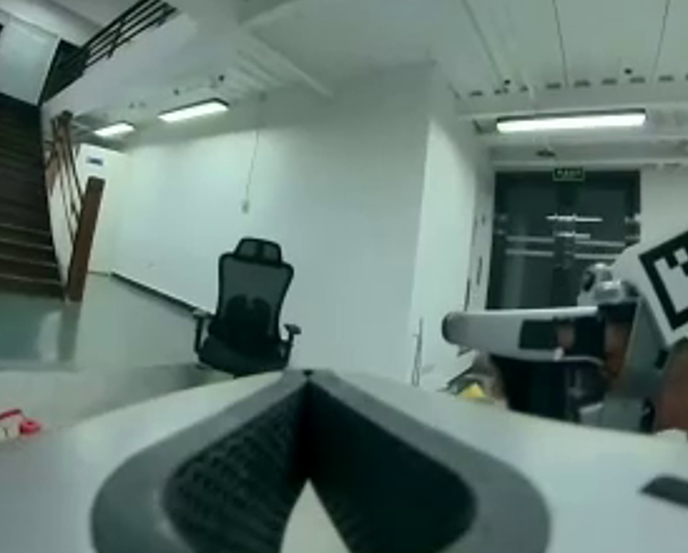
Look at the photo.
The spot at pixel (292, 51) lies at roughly 269.0 centimetres from the camera.
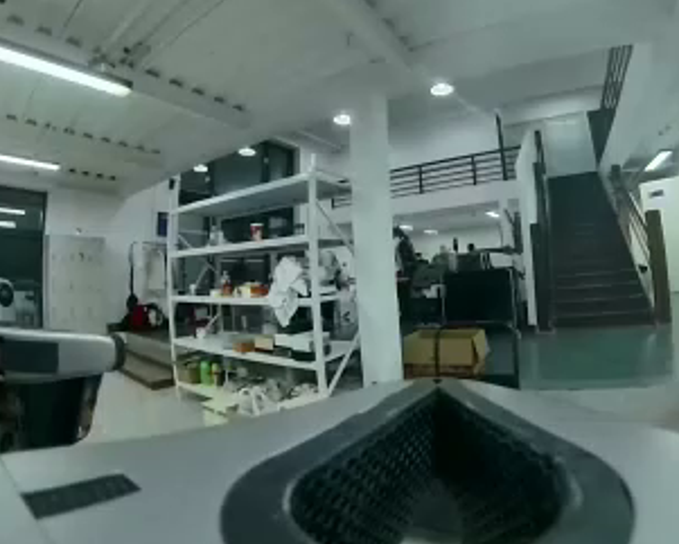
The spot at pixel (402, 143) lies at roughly 896.0 centimetres from the camera.
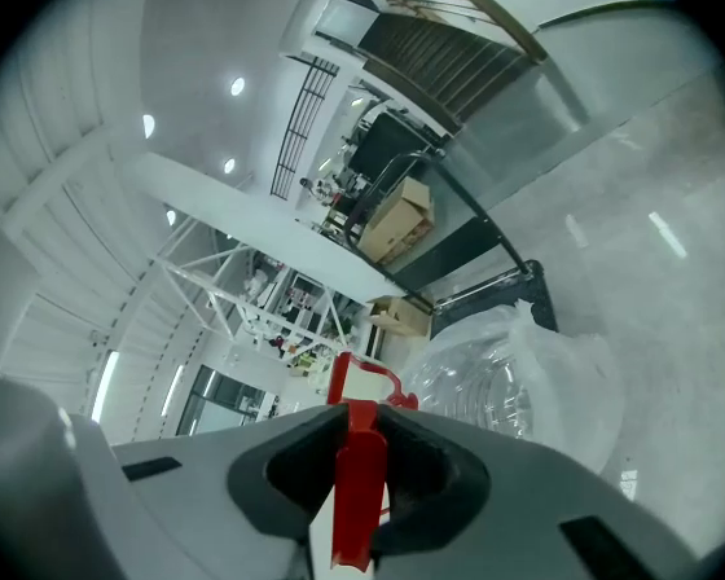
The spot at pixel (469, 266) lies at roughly 123.0 centimetres from the camera.
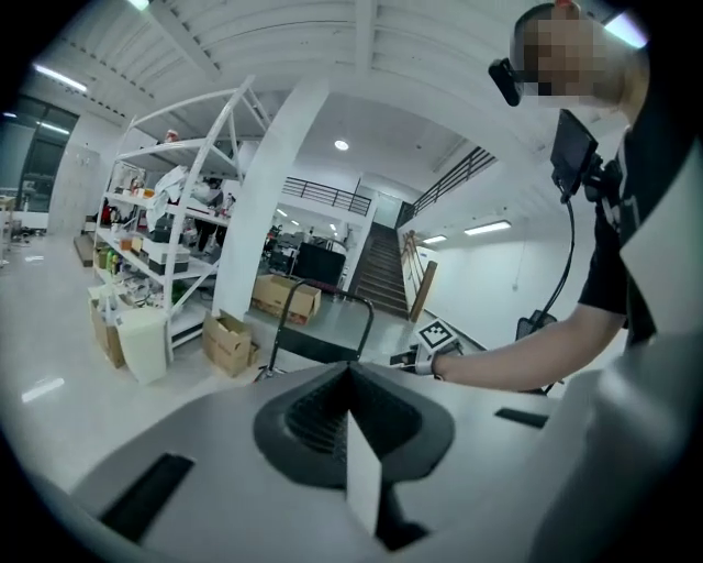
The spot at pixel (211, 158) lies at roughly 81.6 centimetres from the camera.
